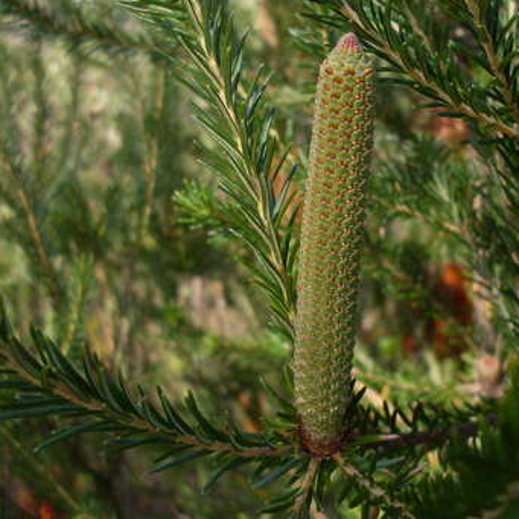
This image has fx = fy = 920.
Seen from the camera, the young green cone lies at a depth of 28.5 centimetres.
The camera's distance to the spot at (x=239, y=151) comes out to 32.1 centimetres.
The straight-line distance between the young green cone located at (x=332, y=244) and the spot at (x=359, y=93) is 4.7 centimetres.
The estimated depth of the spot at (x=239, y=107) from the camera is 31.8 centimetres.
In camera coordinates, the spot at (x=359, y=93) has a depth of 27.7 centimetres.
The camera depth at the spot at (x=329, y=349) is 29.7 centimetres.
